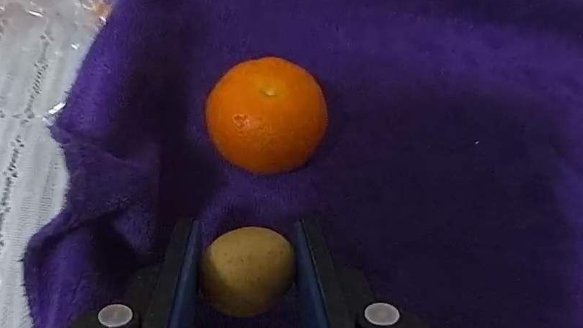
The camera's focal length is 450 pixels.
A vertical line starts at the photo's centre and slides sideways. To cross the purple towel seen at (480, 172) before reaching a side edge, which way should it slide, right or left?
right
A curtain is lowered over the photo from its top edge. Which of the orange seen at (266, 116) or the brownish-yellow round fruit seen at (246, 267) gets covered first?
the orange
